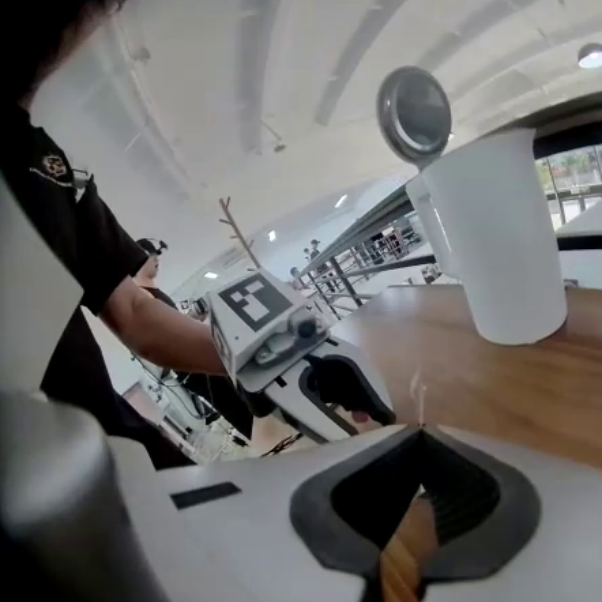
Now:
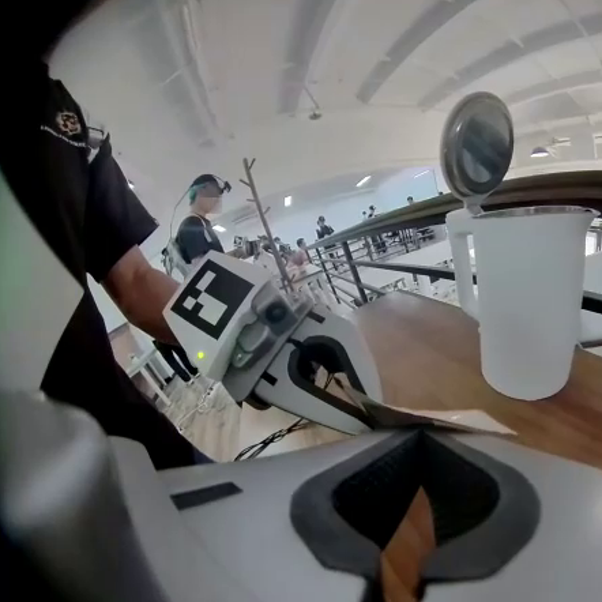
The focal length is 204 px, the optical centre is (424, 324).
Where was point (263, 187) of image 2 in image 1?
[244, 226]
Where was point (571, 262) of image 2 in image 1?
[527, 186]
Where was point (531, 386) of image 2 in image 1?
[531, 328]
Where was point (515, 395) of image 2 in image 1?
[516, 342]
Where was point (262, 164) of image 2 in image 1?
[238, 202]
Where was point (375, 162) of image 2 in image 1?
[347, 180]
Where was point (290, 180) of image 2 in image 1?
[270, 214]
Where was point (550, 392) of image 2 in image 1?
[552, 330]
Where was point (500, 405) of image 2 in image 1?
[501, 355]
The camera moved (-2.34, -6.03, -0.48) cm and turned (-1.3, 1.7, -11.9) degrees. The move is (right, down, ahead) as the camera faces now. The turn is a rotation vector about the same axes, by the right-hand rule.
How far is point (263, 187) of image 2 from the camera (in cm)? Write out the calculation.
Match in image 1: (244, 226)
Lens distortion: too large to triangulate
Depth by eye: about 299.3 cm
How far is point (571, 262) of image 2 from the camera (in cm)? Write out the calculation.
Match in image 1: (527, 186)
Lens distortion: too large to triangulate
Depth by eye: about 16.9 cm
